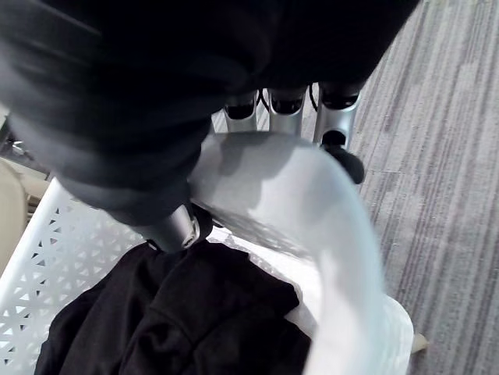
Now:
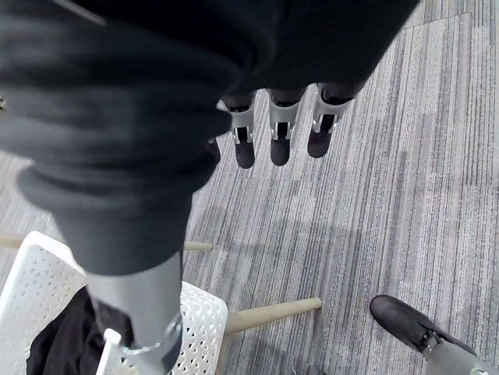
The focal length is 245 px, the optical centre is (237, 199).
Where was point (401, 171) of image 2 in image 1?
out of view
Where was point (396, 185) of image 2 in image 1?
out of view
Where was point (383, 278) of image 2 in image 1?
out of view
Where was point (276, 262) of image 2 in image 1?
hidden
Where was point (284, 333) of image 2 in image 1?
out of view
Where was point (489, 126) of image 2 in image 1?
out of view
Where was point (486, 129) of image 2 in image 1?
out of view
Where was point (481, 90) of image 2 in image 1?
out of view
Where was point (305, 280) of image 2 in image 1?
hidden
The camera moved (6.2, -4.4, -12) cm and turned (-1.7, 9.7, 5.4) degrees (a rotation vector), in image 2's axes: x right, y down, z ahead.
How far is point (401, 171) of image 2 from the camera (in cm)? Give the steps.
In image 1: out of view, so can't triangulate
Estimated depth ≈ 58.2 cm
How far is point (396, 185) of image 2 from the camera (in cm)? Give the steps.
In image 1: out of view, so can't triangulate
Estimated depth ≈ 57.9 cm
